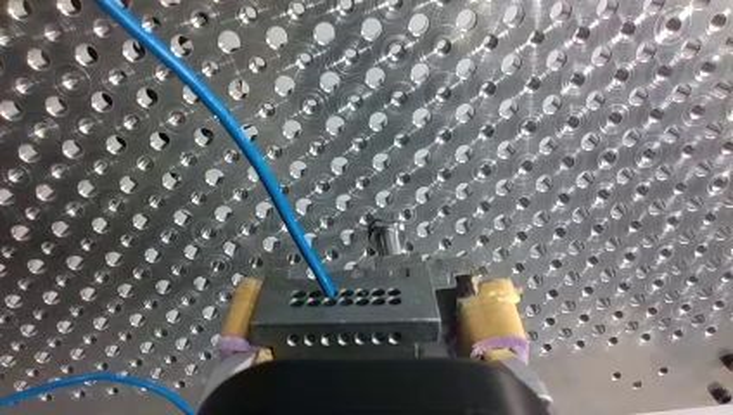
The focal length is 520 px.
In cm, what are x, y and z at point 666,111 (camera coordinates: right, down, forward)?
(13.9, -5.2, 24.5)

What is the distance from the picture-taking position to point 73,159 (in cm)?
24.1

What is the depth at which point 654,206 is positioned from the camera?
0.887 ft

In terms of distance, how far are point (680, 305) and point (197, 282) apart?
274mm

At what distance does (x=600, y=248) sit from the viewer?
0.920 ft

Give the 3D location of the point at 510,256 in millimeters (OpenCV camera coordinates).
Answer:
(76, 19, 280)

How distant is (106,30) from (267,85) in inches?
2.67

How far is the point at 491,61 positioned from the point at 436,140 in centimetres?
4.2

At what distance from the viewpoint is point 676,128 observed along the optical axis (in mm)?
250

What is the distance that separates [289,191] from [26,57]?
0.404 feet

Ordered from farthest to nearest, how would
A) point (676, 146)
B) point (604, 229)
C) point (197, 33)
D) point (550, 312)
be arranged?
point (550, 312)
point (604, 229)
point (676, 146)
point (197, 33)

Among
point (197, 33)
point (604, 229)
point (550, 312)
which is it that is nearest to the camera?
point (197, 33)

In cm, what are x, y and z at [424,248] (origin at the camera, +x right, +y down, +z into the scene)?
(3.0, 1.4, 27.5)

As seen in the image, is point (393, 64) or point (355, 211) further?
point (355, 211)

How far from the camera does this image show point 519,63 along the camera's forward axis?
0.231 meters

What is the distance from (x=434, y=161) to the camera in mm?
251

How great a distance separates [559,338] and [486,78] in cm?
16.6

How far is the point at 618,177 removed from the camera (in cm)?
26.0

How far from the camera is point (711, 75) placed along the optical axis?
0.778 feet

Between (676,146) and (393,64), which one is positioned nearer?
(393,64)

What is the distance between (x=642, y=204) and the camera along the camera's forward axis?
269 millimetres

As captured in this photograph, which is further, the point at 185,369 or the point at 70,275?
the point at 185,369

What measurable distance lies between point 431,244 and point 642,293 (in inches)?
5.04
